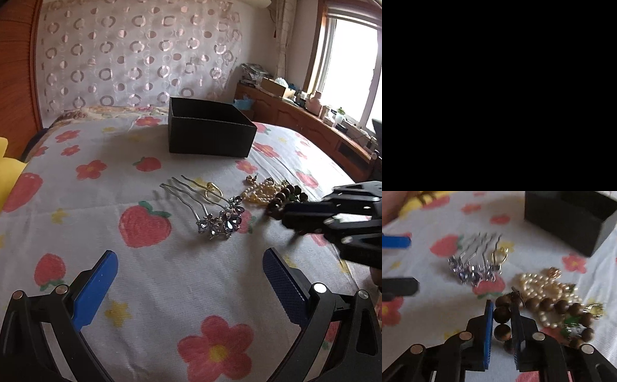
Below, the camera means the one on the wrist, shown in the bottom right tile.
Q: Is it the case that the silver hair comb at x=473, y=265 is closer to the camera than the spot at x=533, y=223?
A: yes
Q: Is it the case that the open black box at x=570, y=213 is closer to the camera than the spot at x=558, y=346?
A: no
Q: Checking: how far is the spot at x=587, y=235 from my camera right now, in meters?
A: It's 0.169m away.
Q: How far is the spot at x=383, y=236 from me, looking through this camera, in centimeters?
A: About 16.0cm from the camera.
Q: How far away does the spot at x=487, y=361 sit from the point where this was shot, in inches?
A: Its depth is about 2.9in.
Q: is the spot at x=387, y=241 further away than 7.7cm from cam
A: yes
